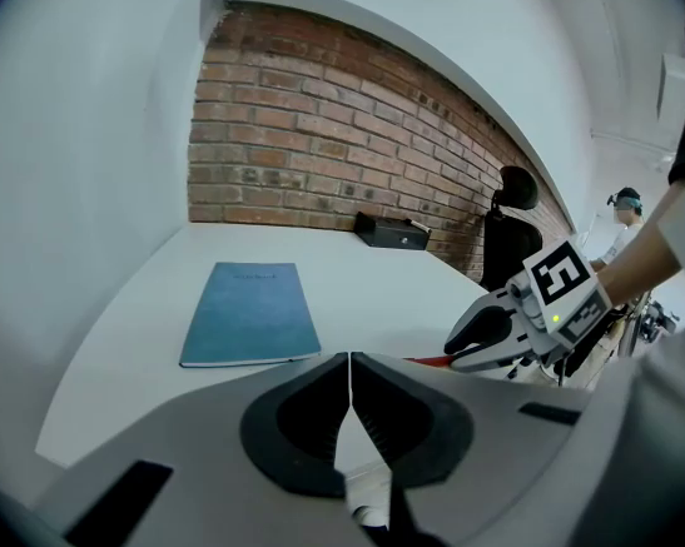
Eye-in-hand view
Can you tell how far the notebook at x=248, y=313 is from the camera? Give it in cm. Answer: 23.0 centimetres.
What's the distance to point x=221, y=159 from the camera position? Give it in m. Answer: 0.433 metres.
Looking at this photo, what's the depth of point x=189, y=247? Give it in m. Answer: 0.353 metres.
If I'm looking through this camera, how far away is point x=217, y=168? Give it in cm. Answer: 44.1 centimetres.
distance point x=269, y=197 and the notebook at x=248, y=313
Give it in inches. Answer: 17.1 inches.
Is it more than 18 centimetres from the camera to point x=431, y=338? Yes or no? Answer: Yes.
